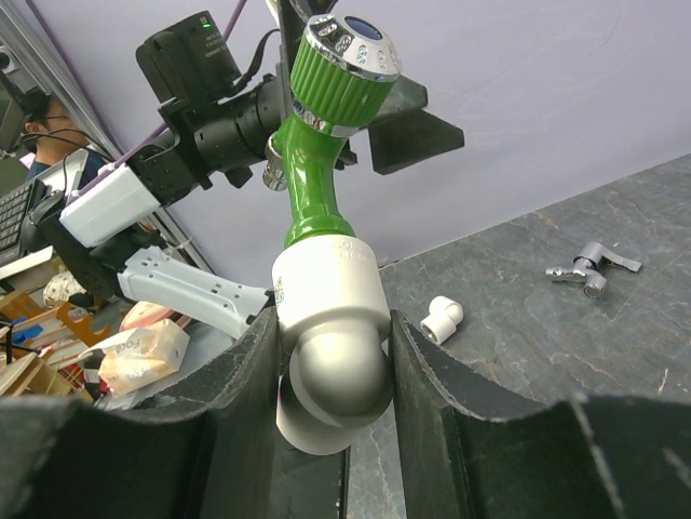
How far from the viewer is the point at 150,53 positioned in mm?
322

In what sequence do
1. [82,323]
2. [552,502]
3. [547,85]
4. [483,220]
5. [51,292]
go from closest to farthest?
[552,502]
[547,85]
[483,220]
[82,323]
[51,292]

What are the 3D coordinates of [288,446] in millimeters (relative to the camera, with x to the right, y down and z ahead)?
(-69, 232, 527)

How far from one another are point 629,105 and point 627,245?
0.905 feet

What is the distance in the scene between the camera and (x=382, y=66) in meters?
0.15

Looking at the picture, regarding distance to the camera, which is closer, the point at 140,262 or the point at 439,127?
the point at 439,127

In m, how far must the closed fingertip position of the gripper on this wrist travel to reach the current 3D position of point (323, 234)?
0.03

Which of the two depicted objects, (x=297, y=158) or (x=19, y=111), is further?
(x=19, y=111)

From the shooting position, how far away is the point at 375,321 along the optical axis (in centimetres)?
13.6

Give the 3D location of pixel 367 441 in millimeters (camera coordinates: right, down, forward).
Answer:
(28, 208, 484)

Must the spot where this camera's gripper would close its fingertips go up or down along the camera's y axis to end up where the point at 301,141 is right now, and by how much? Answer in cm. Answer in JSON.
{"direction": "up", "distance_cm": 6.9}

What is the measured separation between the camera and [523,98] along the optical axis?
667mm

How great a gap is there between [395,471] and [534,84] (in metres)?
0.59

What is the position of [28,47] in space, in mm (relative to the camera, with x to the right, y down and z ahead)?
(-487, -330, 647)

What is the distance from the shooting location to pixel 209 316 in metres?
0.53

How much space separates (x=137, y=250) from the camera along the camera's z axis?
0.54 metres

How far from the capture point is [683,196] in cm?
55.6

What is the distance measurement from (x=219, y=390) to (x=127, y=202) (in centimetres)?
41.8

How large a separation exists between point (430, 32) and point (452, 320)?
424 mm

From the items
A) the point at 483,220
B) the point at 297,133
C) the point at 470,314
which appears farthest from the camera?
the point at 483,220

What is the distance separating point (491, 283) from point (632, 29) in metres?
0.42

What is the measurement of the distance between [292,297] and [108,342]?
79.3 cm

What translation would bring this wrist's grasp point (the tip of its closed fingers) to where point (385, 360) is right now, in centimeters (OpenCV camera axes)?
(1.5, 1.0, -1.7)

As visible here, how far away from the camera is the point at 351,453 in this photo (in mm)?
481

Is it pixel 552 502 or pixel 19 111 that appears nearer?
pixel 552 502

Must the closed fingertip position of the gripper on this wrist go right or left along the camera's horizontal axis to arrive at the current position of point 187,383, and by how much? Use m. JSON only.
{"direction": "left", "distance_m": 0.030}

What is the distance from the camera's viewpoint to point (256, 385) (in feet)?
0.30
